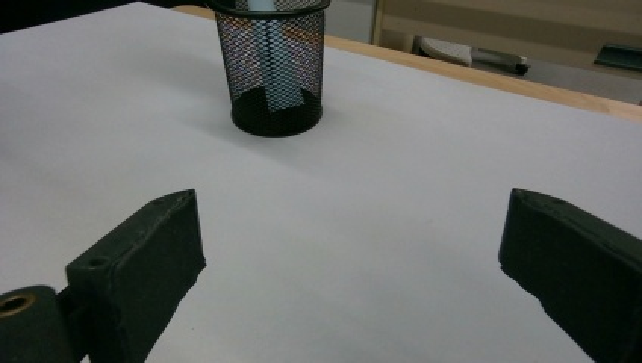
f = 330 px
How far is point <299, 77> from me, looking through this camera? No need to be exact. 25 cm
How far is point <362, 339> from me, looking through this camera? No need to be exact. 15 cm
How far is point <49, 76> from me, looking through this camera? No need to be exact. 35 cm
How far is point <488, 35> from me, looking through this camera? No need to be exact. 124 cm
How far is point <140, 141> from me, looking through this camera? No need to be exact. 27 cm
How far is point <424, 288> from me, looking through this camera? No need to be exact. 17 cm
